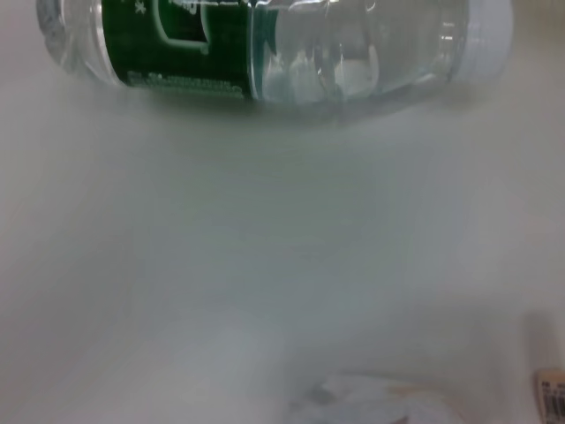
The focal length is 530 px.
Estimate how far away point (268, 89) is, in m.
0.21
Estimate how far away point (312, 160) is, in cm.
23.1
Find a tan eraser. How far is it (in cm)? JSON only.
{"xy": [552, 393], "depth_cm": 20.1}
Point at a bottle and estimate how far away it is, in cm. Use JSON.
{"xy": [265, 44], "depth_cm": 19.2}
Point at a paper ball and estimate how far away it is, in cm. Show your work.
Pixel: (371, 402)
Edges: (298, 398), (447, 398)
Size in the image = 447 - 298 = 149 px
True size ≈ 5.6 cm
Depth = focal length · true size / size in the image = 530 · 5.6 / 149 = 19.9 cm
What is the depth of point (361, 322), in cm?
21.2
